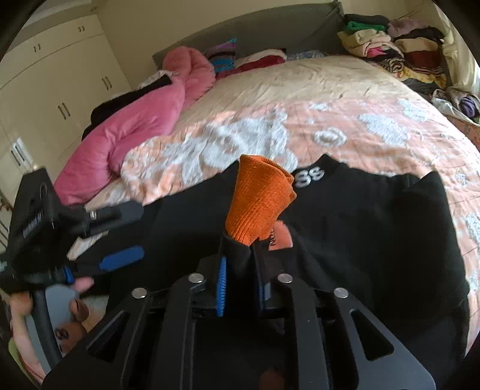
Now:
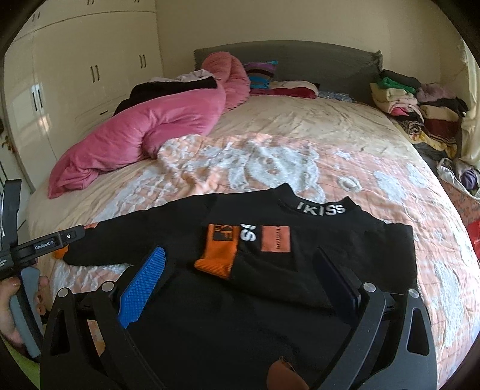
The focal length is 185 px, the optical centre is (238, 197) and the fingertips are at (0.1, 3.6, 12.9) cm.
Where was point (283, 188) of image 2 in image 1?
[232, 168]
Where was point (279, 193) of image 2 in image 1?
[228, 176]
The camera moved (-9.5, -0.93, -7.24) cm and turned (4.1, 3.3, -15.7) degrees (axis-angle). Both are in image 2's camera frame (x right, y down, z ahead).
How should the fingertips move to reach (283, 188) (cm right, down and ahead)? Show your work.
Match in image 1: (232, 168)
Lens distortion: small
Without the rotation = (232, 168) rotated by (-4.1, -3.3, 15.7) degrees = (228, 179)
Disparity in x = 228 - 283 = -55 px
Pixels from centre = 228 - 238 = -10 px
Depth = (focal length · move right - pixels from centre · move ahead) / disparity = (185 · (-9.5) - (-10) · (-7.24)) / (-55) = (-1757.5 - 72.4) / (-55) = -1829.9 / (-55) = 33.3 cm
Right of the camera = (x - centre x) · depth / focal length = (283 - 238) · 33.3 / 185 = 8.1 cm
Down from the camera = (y - centre y) · depth / focal length = (188 - 197) · 33.3 / 185 = -1.6 cm
From the fingertips = (right, down, depth) - fingertips = (8.1, -1.6, 33.3) - (0.1, 3.6, 12.9) = (8.0, -5.2, 20.4) cm
Is that point where the fingertips would close? no
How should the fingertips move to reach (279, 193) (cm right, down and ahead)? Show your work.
Match in image 1: (228, 176)
Lens distortion: small
Without the rotation = (228, 176) rotated by (-4.1, -3.3, 15.7) degrees = (222, 186)
Disparity in x = 222 - 279 = -57 px
Pixels from centre = 222 - 238 = -16 px
Depth = (focal length · move right - pixels from centre · move ahead) / disparity = (185 · (-9.5) - (-16) · (-7.24)) / (-57) = (-1757.5 - 115.84) / (-57) = -1873.34 / (-57) = 32.9 cm
Right of the camera = (x - centre x) · depth / focal length = (279 - 238) · 32.9 / 185 = 7.3 cm
Down from the camera = (y - centre y) · depth / focal length = (193 - 197) · 32.9 / 185 = -0.7 cm
From the fingertips = (right, down, depth) - fingertips = (7.3, -0.7, 32.9) - (0.1, 3.6, 12.9) = (7.2, -4.3, 20.0) cm
Is that point where the fingertips would close? no
